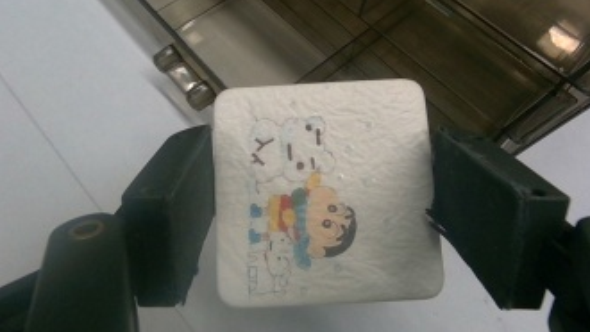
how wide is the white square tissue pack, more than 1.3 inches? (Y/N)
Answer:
Y
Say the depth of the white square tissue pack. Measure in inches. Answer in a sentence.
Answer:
Seen from the camera, the white square tissue pack lies at a depth of 3.3 inches.
